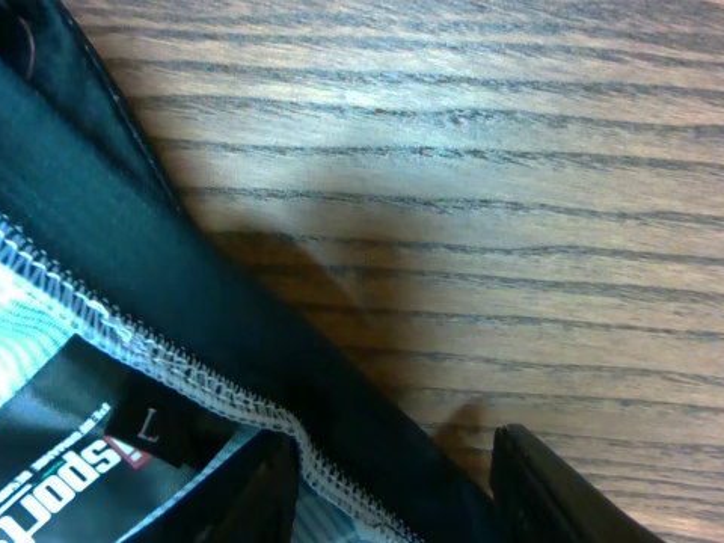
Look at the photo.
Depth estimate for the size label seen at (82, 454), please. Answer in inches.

3.8

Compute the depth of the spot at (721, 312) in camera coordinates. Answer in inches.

4.3

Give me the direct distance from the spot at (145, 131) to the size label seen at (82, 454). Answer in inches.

2.6

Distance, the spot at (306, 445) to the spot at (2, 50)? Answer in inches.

3.9

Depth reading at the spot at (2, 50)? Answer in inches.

4.0

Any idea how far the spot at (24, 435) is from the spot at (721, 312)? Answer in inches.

6.0

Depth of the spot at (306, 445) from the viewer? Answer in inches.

3.8

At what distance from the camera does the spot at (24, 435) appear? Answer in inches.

3.9

